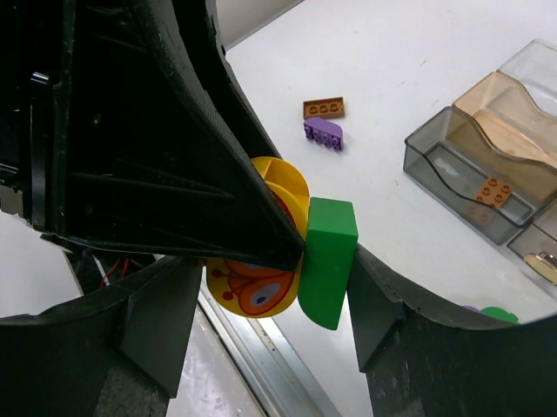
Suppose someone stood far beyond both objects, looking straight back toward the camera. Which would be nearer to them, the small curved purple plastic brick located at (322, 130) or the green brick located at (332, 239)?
The small curved purple plastic brick
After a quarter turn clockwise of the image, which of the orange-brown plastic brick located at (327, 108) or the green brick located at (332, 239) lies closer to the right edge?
The orange-brown plastic brick
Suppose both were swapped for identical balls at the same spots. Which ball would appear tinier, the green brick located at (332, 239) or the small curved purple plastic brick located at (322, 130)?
The small curved purple plastic brick
